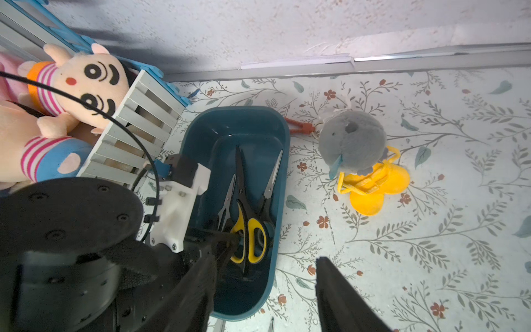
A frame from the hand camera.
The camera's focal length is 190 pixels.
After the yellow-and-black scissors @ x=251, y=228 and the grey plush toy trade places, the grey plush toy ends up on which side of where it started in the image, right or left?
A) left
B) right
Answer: A
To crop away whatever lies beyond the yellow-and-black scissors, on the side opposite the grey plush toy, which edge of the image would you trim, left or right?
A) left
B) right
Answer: A
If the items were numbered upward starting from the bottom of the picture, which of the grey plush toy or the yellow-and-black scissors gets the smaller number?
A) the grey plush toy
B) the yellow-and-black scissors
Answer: B
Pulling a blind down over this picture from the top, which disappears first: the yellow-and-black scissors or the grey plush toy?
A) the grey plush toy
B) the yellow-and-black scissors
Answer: A
